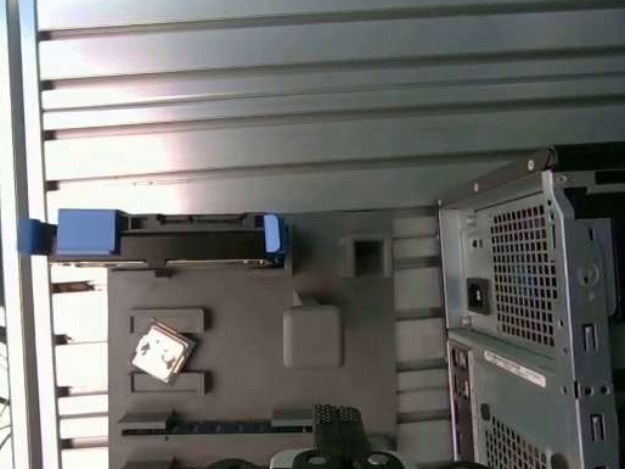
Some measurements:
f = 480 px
From the lens, pixel (x=309, y=351) is about twenty-three centimetres away.
From the lens, pixel (x=522, y=327) is about twenty-eight centimetres away.
From the lens, pixel (x=15, y=70) is about thirty-eight centimetres away.
From the lens, pixel (x=476, y=366) is about thirty-one centimetres away.
From the lens, pixel (x=247, y=154) is about thirty-eight centimetres away.
From the lens, pixel (x=555, y=408) is about twenty-two centimetres away.
Measured from the camera, pixel (x=0, y=375) is one hundred fifteen centimetres away.
The direct distance between pixel (x=476, y=366) and pixel (x=555, y=408) works out to nine centimetres.
